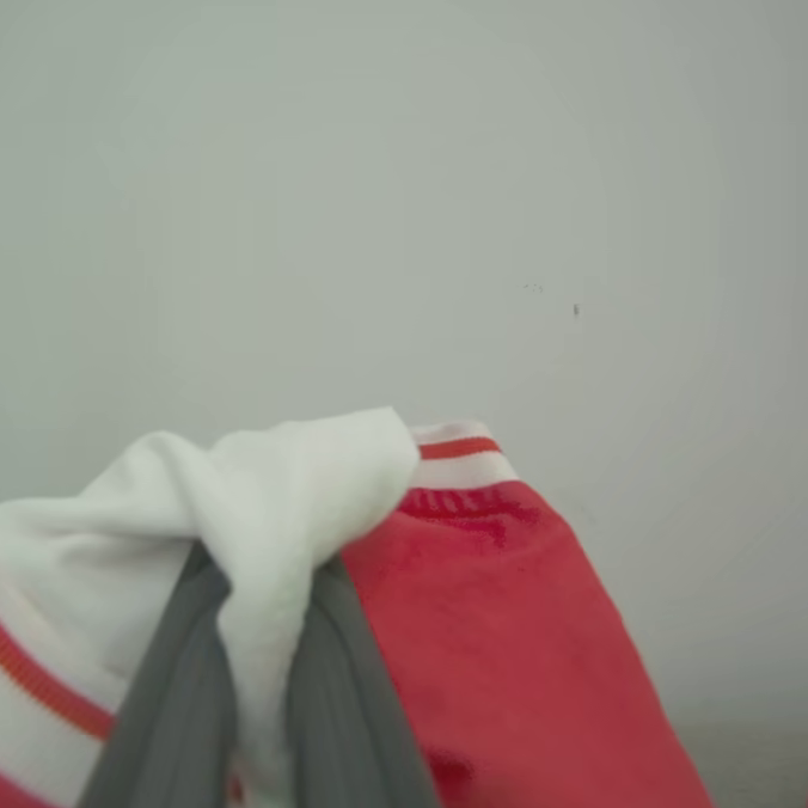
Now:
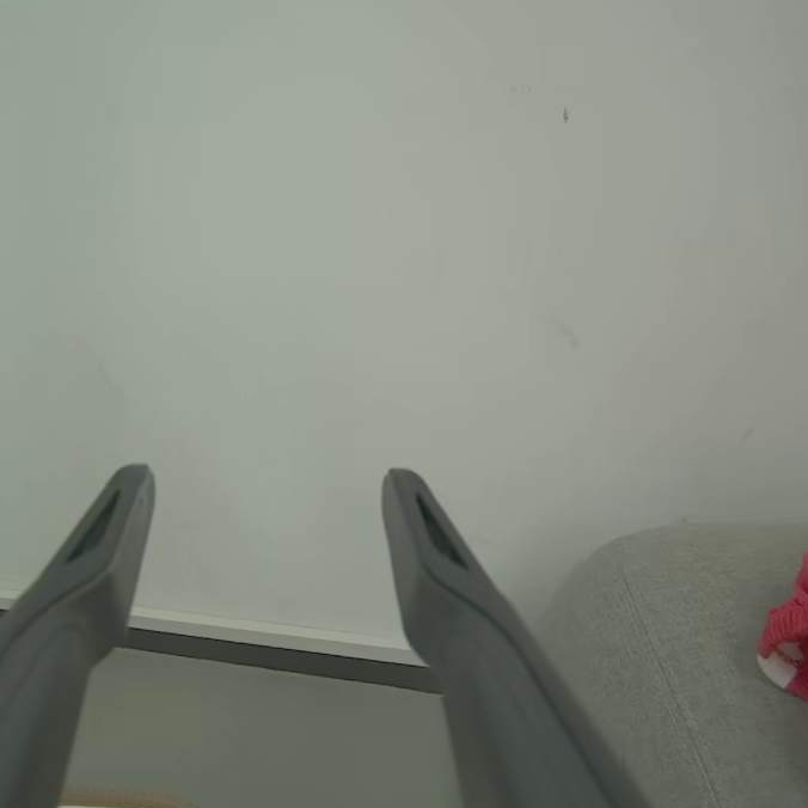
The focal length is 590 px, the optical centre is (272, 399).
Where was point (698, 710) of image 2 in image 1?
out of view
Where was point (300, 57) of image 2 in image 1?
[330, 248]
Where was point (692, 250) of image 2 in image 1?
[706, 439]
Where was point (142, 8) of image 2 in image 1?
[191, 198]
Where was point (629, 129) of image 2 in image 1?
[639, 326]
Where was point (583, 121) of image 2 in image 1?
[595, 317]
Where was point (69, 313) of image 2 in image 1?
[103, 454]
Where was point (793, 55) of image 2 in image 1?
[797, 268]
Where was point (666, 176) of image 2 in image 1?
[677, 370]
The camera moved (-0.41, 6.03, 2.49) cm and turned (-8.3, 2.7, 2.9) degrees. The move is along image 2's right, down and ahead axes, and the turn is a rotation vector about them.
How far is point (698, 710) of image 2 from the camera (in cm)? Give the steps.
Same point in image 1: out of view, so can't triangulate
Depth ≈ 27.5 cm
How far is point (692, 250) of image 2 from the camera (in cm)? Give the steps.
Same point in image 1: (706, 439)
Lens distortion: too large to triangulate
Depth ≈ 42.7 cm
